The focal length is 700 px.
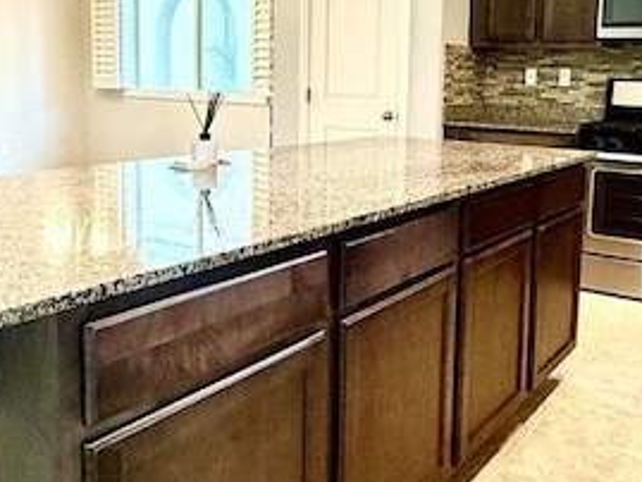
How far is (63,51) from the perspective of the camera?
22.0 feet

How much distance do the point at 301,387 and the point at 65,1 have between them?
6.29 m

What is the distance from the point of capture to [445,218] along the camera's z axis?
69.7 inches

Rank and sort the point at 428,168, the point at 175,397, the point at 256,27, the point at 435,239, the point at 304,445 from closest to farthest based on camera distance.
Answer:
1. the point at 175,397
2. the point at 304,445
3. the point at 435,239
4. the point at 428,168
5. the point at 256,27

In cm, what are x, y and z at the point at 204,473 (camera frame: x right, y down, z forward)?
(-19, 37, 124)

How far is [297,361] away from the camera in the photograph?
54.3 inches

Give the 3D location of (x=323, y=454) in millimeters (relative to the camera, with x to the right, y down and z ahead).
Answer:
(12, 427, 1509)

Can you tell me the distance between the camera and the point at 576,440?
7.81ft

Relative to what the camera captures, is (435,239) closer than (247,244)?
No

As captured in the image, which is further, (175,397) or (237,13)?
(237,13)

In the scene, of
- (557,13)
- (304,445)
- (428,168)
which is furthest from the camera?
(557,13)

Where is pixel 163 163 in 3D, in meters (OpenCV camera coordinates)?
(-0.45, -0.24, 2.09)

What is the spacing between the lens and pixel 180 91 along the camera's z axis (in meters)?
6.24

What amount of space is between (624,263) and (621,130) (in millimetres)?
714

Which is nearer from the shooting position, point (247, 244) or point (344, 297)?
point (247, 244)

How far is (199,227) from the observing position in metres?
1.31

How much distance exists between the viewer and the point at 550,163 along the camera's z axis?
7.35 ft

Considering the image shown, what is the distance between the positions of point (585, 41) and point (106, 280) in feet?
11.6

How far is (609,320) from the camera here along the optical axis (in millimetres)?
3430

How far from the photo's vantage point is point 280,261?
1311 millimetres

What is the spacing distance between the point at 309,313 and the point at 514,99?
348cm

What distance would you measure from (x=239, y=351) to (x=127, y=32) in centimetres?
587

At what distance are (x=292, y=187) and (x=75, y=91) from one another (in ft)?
19.0
